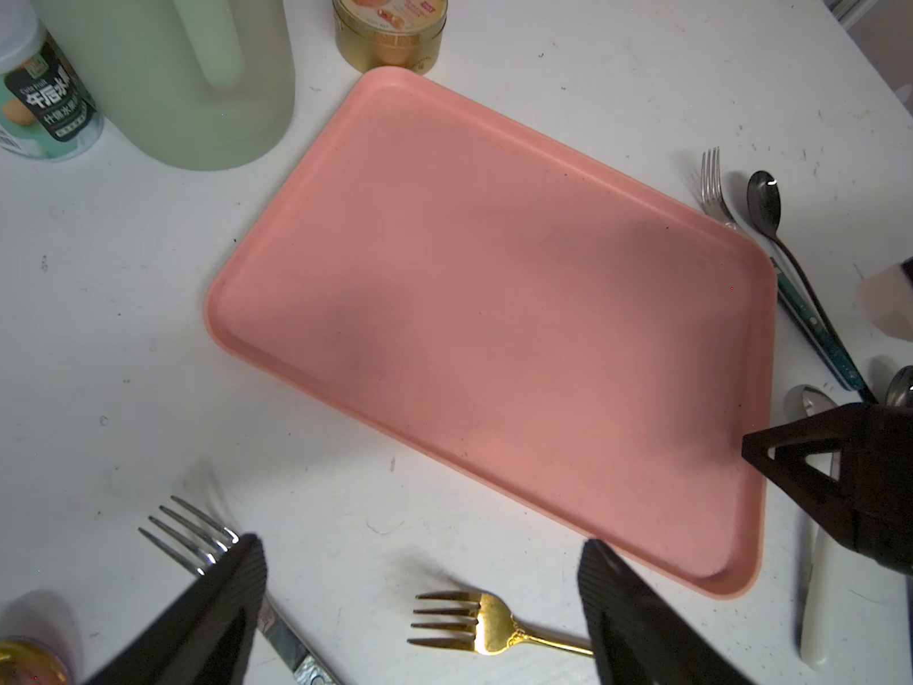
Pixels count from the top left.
Would you say the end effector should go up or down, in its camera view, to point directly at the gold fork?
down
How far to the side of the end effector does the gold fork lie? (Unit: inches) Number only. Positive means right.
1.3
Whether the pink tray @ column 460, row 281 is to the gripper's right. (yes/no)
yes
Give me the depth of the gold fork. (Unit: inches) Number only.
8.4
